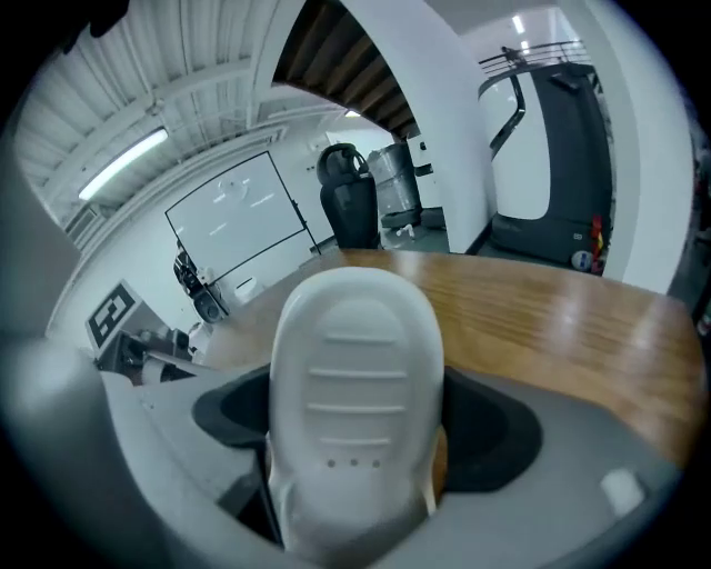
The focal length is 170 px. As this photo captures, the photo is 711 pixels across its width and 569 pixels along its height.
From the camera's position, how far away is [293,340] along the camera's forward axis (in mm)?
80

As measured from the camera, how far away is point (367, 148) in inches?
119.41

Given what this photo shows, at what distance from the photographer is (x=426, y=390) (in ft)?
0.246

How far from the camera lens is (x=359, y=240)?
0.818m

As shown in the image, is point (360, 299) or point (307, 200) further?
point (307, 200)

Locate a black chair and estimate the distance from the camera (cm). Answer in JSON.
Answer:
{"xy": [350, 206], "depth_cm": 73.3}

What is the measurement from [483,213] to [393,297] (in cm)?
145.8

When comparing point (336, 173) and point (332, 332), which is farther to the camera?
point (336, 173)

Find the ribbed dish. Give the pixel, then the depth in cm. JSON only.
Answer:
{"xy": [356, 377], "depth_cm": 7.7}

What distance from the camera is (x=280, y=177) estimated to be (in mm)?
1431

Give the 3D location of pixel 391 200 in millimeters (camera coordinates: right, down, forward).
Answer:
(443, -1089, 2037)

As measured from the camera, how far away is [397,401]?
7.5 cm

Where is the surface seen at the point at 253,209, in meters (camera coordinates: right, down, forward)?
(-1.010, -0.725, 1.403)

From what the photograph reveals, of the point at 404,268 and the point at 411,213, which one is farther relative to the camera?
the point at 411,213

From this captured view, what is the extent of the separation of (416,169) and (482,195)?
75.3 centimetres

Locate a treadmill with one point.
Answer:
(550,168)

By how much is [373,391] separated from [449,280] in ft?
0.775

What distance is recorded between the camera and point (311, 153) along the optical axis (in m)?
2.805

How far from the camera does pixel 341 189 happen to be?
0.625 m

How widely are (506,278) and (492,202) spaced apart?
1517 mm
